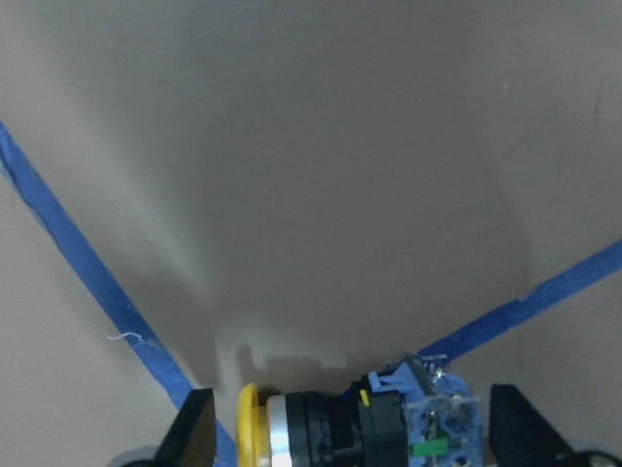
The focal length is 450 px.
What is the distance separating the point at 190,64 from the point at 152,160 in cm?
3.3

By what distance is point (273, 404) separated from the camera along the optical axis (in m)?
0.14

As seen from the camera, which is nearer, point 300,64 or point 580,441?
point 300,64

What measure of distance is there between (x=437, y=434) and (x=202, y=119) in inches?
4.81

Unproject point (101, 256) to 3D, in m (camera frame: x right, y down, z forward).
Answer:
(-0.072, 0.007, 0.153)

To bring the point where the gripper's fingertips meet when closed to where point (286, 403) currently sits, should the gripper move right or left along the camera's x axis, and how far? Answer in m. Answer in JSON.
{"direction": "left", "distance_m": 0.021}

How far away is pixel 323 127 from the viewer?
0.476ft

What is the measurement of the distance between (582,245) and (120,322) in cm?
16.3

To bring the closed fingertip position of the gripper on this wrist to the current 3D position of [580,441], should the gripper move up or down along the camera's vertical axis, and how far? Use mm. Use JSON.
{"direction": "down", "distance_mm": 22}

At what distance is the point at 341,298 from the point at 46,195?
0.343 feet

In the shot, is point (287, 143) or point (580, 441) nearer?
point (287, 143)

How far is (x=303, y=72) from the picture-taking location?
0.14m

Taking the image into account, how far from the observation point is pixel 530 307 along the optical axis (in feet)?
0.53

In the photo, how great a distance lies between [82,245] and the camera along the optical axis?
152 millimetres

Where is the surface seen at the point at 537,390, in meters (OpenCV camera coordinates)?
(0.083, 0.058, 0.167)

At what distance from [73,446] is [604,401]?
7.88 inches

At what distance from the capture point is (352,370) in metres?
0.16

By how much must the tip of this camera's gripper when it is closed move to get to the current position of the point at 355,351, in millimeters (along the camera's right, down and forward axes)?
(3, -16, 2)

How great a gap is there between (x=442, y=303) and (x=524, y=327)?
0.03 meters

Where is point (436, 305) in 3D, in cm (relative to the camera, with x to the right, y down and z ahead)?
(4.3, 2.5, 15.9)

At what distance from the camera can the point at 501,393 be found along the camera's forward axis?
0.14 m

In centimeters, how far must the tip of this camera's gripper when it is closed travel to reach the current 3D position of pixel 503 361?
5.8

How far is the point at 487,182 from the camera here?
0.15 m

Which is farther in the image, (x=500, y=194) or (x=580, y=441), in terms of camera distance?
(x=580, y=441)

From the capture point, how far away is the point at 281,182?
0.15m
